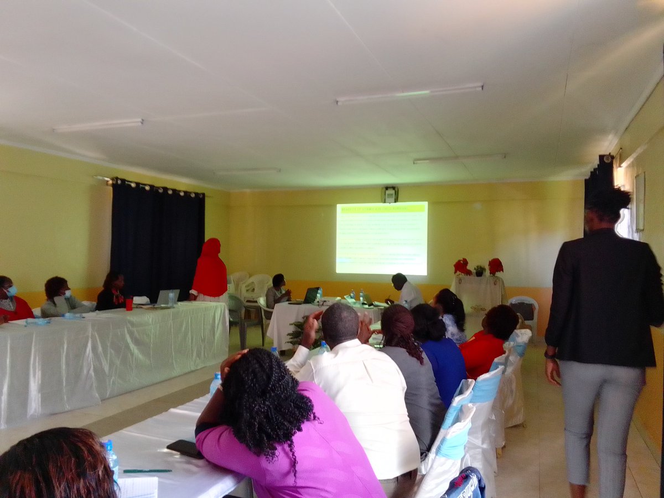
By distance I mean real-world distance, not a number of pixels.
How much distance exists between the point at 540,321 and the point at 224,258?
5.93 m

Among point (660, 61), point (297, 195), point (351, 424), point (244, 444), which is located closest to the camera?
point (244, 444)

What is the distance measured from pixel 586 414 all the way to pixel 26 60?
3.93 m

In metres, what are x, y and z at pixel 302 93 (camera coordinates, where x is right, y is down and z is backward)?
(-0.23, -1.23, -3.80)

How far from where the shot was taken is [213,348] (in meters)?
6.04

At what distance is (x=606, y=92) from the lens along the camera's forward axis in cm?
374

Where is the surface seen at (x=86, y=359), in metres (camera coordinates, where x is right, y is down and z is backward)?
(-2.18, 0.98, -4.27)

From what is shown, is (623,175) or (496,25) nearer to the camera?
(496,25)

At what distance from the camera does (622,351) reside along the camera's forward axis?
7.00 ft

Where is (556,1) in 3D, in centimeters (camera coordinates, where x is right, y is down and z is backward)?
(113, -124, -241)

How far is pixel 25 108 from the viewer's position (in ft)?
14.1

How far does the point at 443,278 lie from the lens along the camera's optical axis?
8375 millimetres

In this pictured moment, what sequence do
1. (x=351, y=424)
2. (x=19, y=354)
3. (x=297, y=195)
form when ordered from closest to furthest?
(x=351, y=424) → (x=19, y=354) → (x=297, y=195)

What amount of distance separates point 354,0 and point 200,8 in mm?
805

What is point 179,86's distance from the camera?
3670 mm

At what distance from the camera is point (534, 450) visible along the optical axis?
351 centimetres

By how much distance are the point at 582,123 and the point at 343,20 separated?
9.95 ft

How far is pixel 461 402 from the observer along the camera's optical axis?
1881 mm

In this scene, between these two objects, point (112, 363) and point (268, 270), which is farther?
point (268, 270)

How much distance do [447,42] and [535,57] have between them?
2.11ft

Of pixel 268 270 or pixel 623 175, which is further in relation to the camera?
pixel 268 270

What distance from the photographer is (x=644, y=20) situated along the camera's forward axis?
260cm

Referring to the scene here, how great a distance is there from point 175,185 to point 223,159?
2.07 metres
